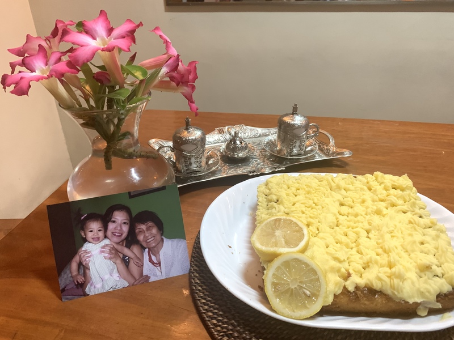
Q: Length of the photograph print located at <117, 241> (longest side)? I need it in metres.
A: 0.147 m
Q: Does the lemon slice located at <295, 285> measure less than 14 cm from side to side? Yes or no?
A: Yes
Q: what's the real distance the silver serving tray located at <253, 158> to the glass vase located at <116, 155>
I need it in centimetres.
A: 30.0 cm
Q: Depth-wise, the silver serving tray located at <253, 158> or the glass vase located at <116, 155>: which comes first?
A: The glass vase
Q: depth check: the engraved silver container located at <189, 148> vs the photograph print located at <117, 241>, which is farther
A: The engraved silver container
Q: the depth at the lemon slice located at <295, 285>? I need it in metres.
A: 0.424 m
